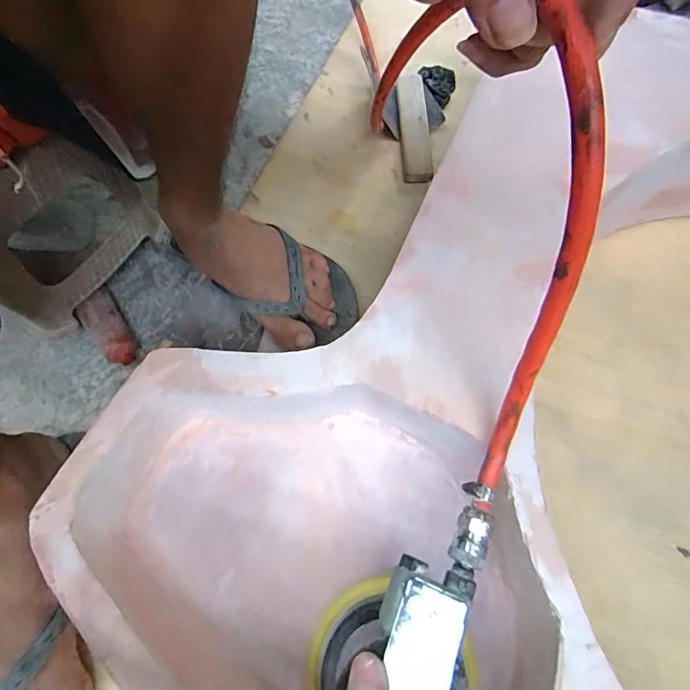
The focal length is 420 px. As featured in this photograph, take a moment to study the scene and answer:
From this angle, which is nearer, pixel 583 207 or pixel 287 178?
pixel 583 207

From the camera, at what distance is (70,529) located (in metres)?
0.28

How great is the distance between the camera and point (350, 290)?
1.556ft

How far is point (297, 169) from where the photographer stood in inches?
22.88

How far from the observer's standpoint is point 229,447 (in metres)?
0.38

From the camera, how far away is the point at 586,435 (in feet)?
1.41

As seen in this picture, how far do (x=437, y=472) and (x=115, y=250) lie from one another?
43.5cm

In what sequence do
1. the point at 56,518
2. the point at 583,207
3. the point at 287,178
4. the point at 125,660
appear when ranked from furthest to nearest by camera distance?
the point at 287,178 > the point at 56,518 > the point at 125,660 > the point at 583,207

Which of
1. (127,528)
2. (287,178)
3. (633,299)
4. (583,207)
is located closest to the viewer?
(583,207)

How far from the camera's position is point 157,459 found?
36.9cm

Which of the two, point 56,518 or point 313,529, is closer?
point 56,518

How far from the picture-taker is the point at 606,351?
46.9 centimetres

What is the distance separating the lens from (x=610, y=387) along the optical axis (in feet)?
1.49

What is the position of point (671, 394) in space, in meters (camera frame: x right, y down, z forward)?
(0.347, 0.053, 0.445)

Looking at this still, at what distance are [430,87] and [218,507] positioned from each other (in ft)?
2.08

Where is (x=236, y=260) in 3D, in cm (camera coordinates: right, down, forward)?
(-11.3, -8.8, 43.6)

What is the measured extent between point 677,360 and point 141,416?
54.5cm

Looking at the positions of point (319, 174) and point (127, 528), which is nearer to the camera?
point (127, 528)

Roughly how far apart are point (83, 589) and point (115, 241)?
37.4 centimetres

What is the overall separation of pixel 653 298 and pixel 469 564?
0.43 m

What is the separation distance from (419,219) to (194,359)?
9.01 inches

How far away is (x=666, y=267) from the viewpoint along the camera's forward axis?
53.4 cm

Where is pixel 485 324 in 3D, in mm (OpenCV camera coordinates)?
(111, -16, 332)
